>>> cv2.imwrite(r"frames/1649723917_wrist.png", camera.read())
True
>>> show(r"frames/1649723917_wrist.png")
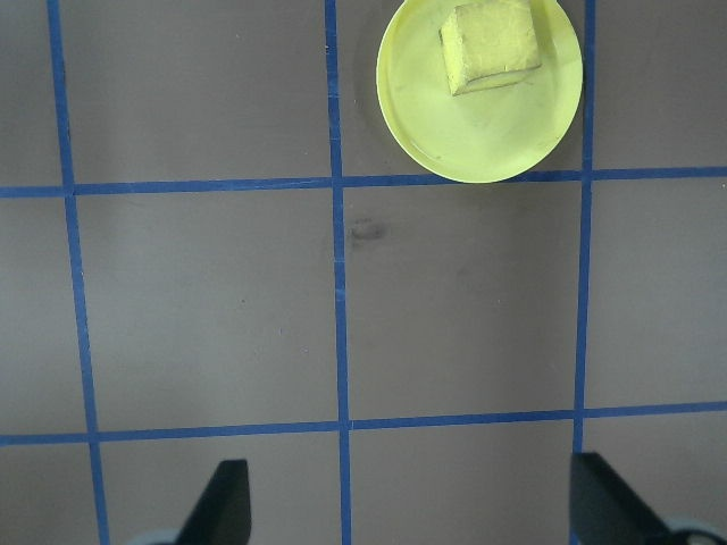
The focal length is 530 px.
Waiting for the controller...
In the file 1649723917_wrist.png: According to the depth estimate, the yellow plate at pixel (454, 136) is 49 centimetres from the camera.
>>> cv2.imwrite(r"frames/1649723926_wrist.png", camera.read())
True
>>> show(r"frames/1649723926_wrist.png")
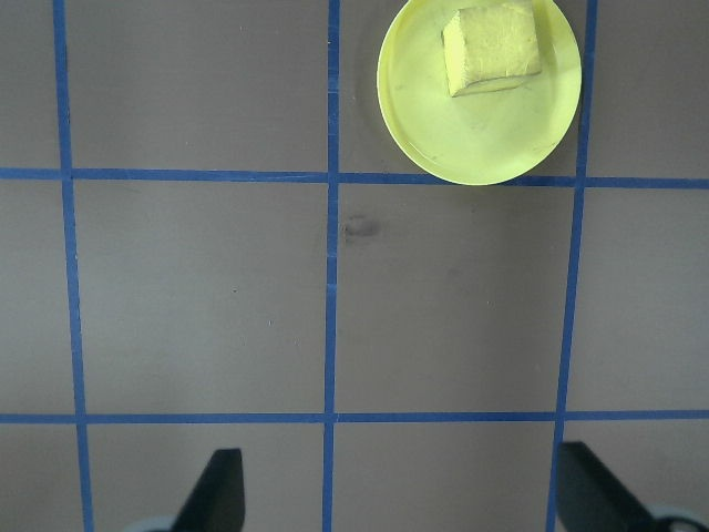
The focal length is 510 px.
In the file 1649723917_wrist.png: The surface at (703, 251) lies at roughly 52 centimetres from the camera.
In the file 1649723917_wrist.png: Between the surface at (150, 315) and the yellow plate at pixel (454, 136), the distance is 33 centimetres.
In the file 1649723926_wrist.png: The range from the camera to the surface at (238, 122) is 47 centimetres.
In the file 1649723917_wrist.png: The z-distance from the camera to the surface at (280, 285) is 50 centimetres.
